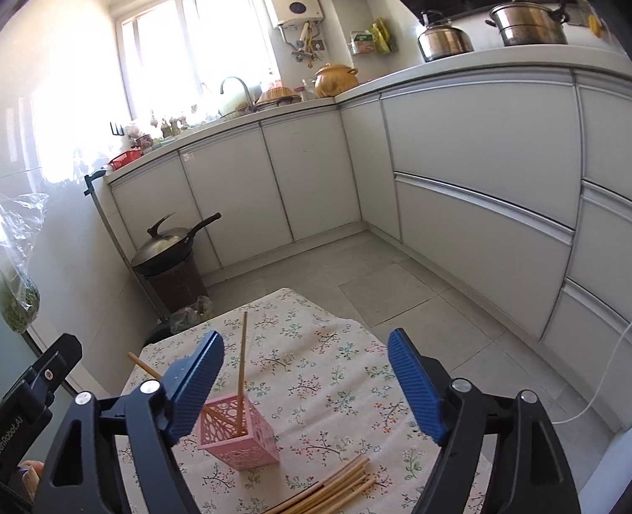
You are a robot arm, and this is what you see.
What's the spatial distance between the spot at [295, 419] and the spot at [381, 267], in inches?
That's roughly 35.3 in.
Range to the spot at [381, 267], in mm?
The depth is 1150 mm.
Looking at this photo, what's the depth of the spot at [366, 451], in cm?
It's about 27.1 cm away.
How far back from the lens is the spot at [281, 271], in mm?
The camera is 1324 mm from the spot at [281, 271].
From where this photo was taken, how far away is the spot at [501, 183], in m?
Close to 0.497 m.
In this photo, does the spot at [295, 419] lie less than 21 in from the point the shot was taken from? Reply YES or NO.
YES
